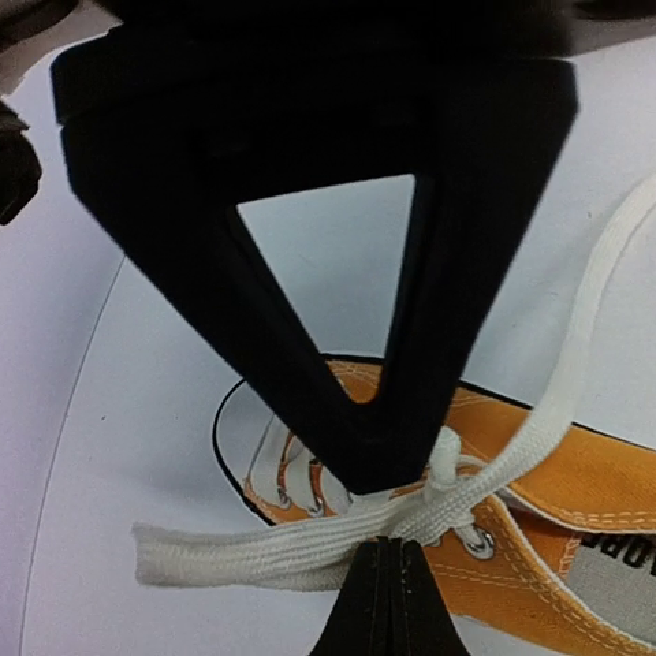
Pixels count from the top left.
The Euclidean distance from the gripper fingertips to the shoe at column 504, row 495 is 3 cm.
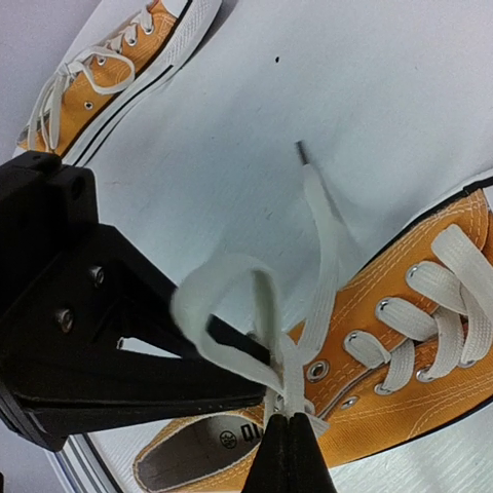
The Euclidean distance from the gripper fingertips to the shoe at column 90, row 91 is 30 cm.
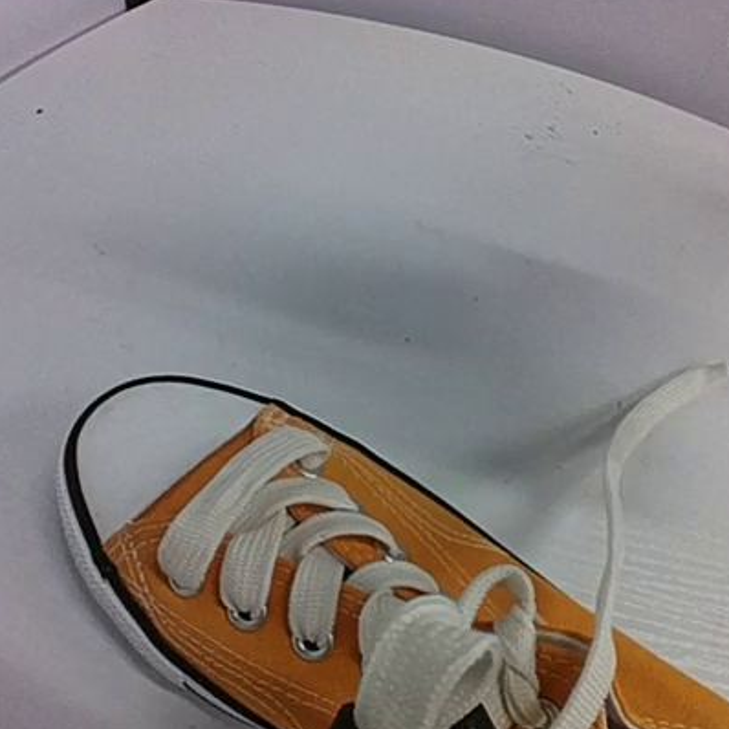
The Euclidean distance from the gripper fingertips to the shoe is 5 cm.
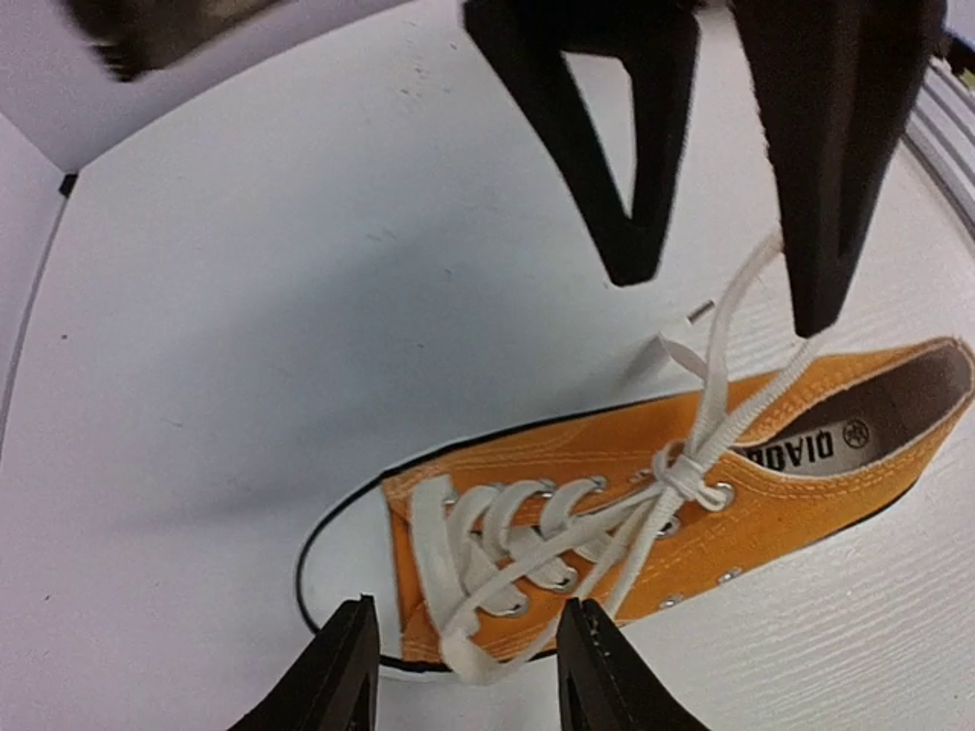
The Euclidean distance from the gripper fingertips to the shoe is 5 cm.
